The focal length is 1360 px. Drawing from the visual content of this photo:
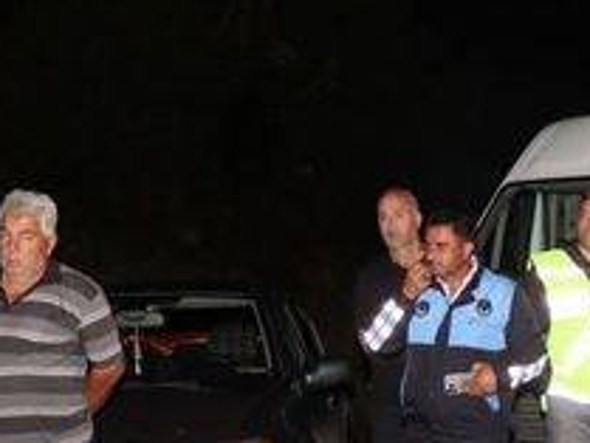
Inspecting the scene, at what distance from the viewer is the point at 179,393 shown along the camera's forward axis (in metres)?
6.64

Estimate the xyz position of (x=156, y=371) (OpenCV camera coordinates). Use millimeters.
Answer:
(-682, 755, 7063)

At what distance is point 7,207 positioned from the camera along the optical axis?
5270 mm

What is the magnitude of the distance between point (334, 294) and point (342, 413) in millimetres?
8836

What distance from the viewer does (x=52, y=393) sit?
17.3 ft

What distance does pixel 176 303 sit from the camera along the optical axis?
7390mm

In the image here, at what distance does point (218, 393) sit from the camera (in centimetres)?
661

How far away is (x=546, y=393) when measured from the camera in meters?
6.27

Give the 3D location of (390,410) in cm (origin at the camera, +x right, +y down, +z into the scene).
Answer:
(44, 86, 622)

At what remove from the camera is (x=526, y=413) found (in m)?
7.37

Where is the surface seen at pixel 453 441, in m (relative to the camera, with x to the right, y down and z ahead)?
(0.68, 0.95, 5.83)

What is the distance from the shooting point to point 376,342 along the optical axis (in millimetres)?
6122

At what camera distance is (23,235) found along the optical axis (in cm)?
527
